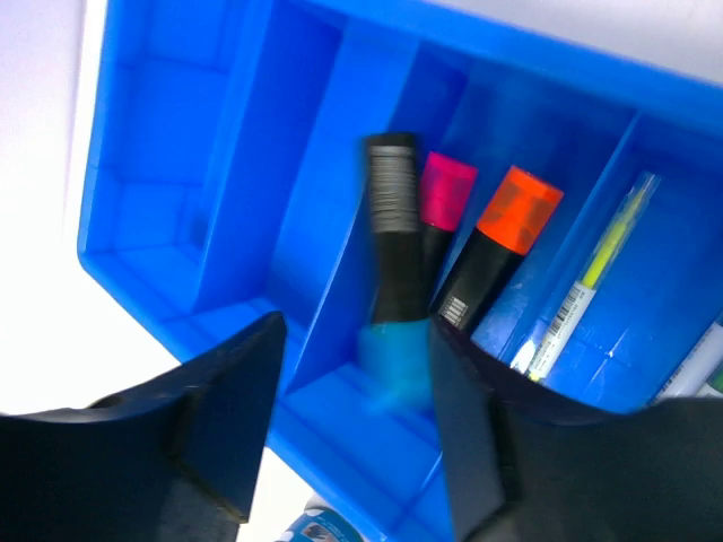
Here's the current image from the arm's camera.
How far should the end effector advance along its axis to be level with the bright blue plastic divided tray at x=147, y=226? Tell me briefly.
Around 13.6 centimeters forward.
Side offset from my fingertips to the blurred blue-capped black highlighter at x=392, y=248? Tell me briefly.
1.5 centimeters to the right, approximately.
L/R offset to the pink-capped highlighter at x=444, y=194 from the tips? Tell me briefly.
Something like 3.9 centimeters to the right.
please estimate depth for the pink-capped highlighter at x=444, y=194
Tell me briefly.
About 20.8 centimeters.
